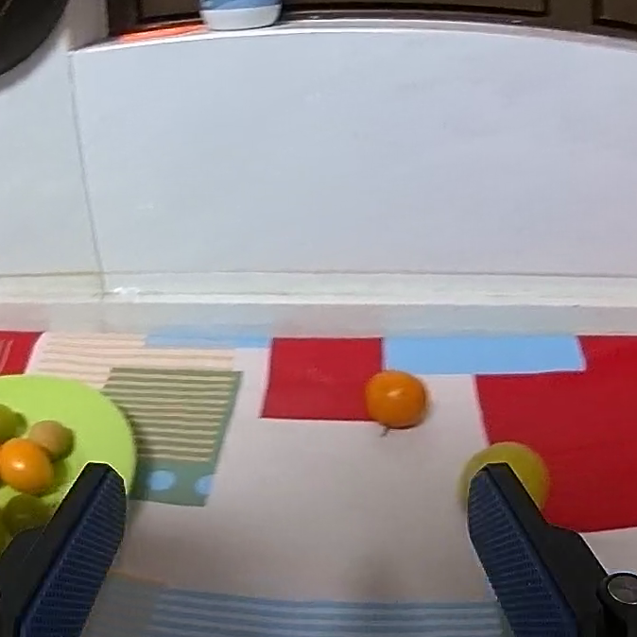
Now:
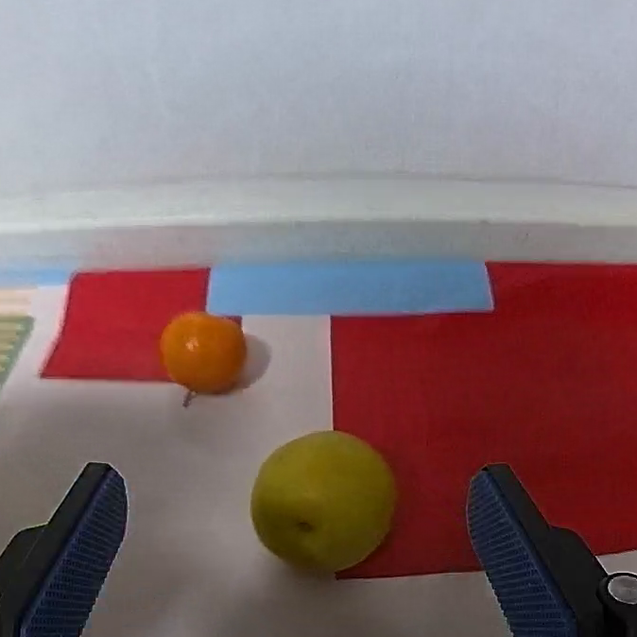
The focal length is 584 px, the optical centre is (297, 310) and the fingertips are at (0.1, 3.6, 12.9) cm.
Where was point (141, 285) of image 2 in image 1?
[329, 350]
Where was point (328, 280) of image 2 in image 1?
[469, 348]
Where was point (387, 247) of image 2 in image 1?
[509, 324]
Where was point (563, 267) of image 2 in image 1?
[631, 339]
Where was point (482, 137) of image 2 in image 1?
[575, 244]
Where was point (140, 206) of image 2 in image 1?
[325, 289]
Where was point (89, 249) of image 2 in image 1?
[281, 320]
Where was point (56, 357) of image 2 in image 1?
[270, 402]
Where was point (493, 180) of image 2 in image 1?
[582, 275]
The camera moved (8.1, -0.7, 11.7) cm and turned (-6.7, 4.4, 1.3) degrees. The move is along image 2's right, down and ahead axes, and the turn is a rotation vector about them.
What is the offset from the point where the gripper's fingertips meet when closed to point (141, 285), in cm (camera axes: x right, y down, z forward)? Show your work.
Match in image 1: (329, 350)
Lens distortion: small
Corrected for the turn = (329, 350) rotated by (6.7, -4.4, -1.3) degrees = (284, 281)
Disparity in x = 284 - 141 = 143 px
Pixels from centre = 284 - 297 = -13 px
Depth = (focal length * move right - pixels from centre * move ahead) / disparity = (584 * 8.1 - (-13) * 11.7) / 143 = (4730.4 - (-152.1)) / 143 = 4882.5 / 143 = 34.1 cm
Right of the camera: about -9.3 cm
Down from the camera: about -1.5 cm
From the fingertips = (right, down, depth) - fingertips = (-9.3, -1.5, 34.1) - (0.1, 3.6, 12.9) = (-9.4, -5.1, 21.2) cm
Would the fingertips close on that exact spot? no
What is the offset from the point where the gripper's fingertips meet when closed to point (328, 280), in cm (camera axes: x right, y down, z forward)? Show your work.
Match in image 1: (469, 348)
Lens distortion: too large to triangulate
Depth by eye: about 33.2 cm
Right of the camera = (x - centre x) * depth / focal length = (328 - 297) * 33.2 / 584 = 1.8 cm
Down from the camera = (y - centre y) * depth / focal length = (280 - 310) * 33.2 / 584 = -1.7 cm
From the fingertips = (right, down, depth) - fingertips = (1.8, -1.7, 33.2) - (0.1, 3.6, 12.9) = (1.7, -5.3, 20.3) cm
Would the fingertips close on that exact spot? no
